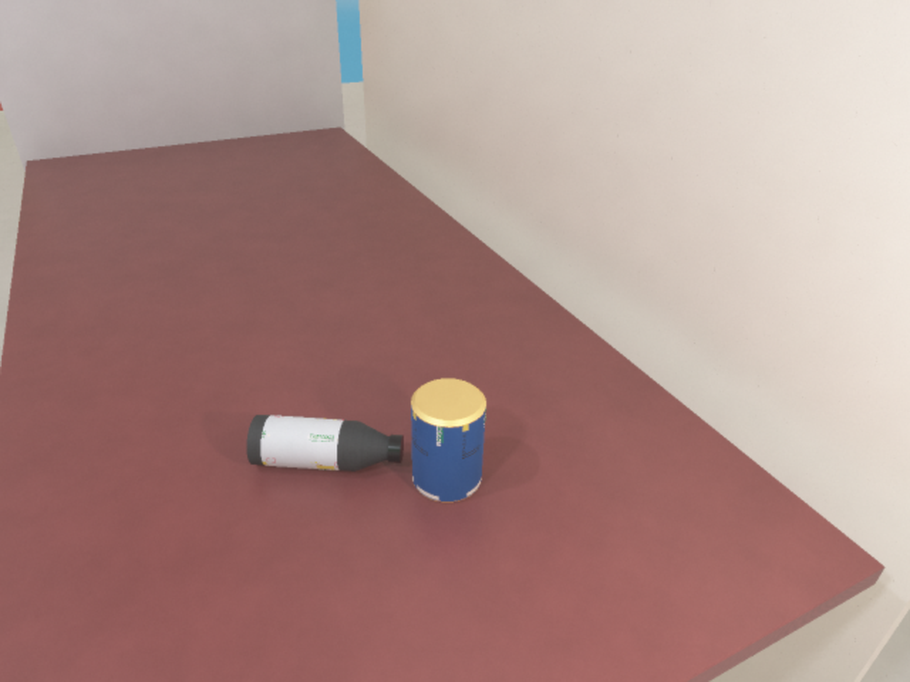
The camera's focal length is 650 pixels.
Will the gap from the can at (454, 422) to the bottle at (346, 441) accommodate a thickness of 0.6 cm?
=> yes
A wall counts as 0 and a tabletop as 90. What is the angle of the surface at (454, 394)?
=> roughly 90°
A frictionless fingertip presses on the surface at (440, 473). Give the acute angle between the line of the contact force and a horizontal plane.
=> roughly 0°
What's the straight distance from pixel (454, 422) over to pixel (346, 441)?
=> roughly 13.1 cm
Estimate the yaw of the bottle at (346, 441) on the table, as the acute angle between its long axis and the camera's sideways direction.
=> roughly 4°
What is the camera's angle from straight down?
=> roughly 56°
